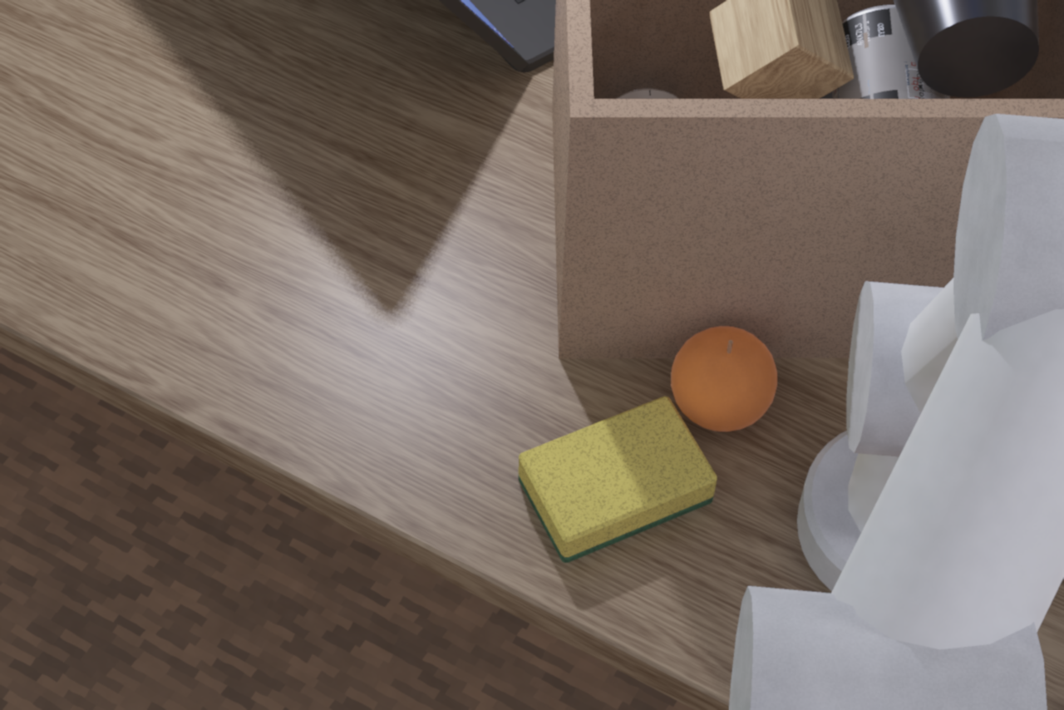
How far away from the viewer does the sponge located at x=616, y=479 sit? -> 105.7 cm
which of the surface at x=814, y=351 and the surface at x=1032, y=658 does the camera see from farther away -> The surface at x=814, y=351
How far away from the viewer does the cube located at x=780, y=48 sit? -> 103.7 cm
